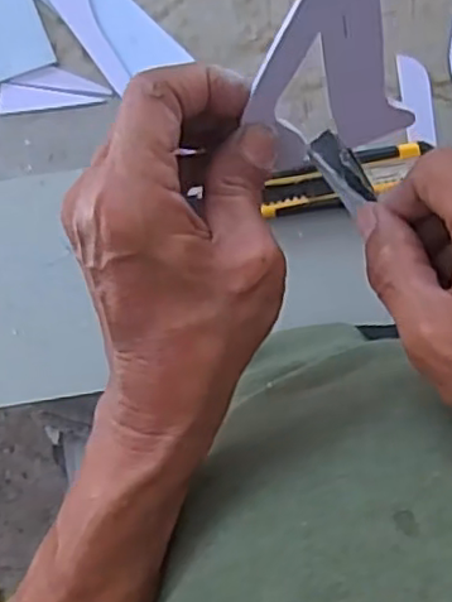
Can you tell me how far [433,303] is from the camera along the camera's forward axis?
27.4cm

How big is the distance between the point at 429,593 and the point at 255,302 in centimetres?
11.2

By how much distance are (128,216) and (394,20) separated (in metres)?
0.307

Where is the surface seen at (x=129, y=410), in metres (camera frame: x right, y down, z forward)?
(-0.035, 0.040, 0.282)

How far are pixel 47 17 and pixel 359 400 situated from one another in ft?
1.002

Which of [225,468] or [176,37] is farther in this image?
[176,37]

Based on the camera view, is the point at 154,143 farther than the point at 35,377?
No

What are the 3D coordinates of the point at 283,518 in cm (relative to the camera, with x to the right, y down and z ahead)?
(2.1, 7.9, 28.1)

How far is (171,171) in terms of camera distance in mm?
263

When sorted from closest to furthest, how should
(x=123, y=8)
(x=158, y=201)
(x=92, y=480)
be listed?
(x=158, y=201) → (x=92, y=480) → (x=123, y=8)

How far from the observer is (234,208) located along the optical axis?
0.939 ft

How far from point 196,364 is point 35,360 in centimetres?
24.1

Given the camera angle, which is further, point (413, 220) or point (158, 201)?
point (413, 220)

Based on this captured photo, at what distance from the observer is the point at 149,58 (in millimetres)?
475

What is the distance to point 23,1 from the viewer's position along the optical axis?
1.527 feet

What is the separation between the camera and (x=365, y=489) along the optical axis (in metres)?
0.280

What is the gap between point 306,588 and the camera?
0.261m

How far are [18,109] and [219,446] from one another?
0.265 meters

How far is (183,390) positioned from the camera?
0.272m

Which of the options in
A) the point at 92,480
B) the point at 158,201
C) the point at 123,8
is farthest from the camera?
the point at 123,8

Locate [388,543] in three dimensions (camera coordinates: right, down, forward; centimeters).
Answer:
(5.6, 8.3, 26.5)

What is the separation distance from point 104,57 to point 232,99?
0.708 ft

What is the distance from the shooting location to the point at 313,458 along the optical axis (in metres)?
0.298
